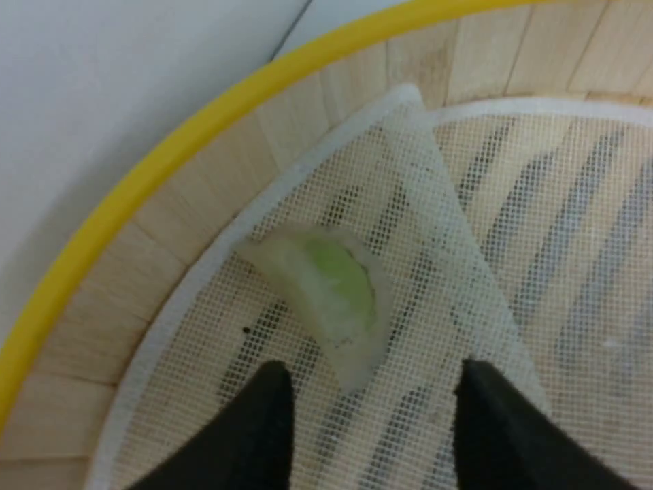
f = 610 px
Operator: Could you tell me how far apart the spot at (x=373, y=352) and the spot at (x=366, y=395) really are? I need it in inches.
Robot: The distance is about 0.4 in.
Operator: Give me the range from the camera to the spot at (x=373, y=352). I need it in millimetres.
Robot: Its depth is about 147 mm.
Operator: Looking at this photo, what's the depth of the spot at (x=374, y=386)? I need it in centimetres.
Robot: That's 14.4 cm.
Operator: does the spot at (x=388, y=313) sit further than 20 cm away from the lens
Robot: Nope.
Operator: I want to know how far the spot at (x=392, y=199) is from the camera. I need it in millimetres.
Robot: Depth: 158 mm.
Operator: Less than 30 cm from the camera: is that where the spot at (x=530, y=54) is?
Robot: Yep.
